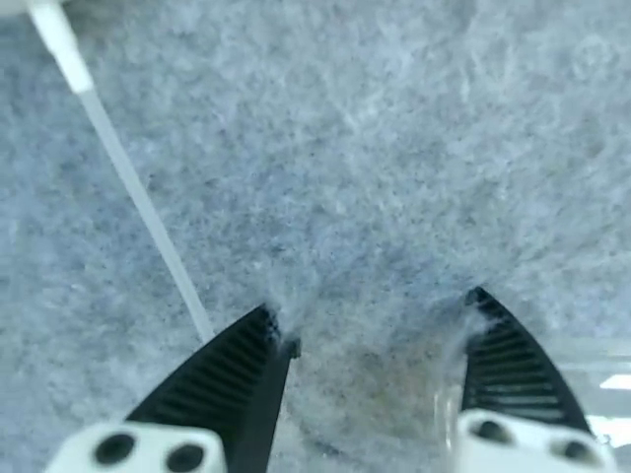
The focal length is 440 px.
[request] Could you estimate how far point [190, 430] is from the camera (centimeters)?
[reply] roughly 7.8 cm
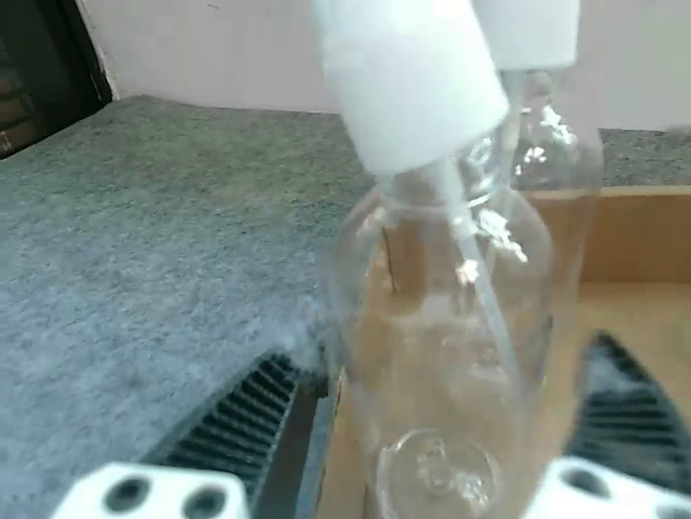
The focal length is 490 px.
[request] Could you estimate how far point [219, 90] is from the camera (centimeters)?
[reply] roughly 40.6 cm
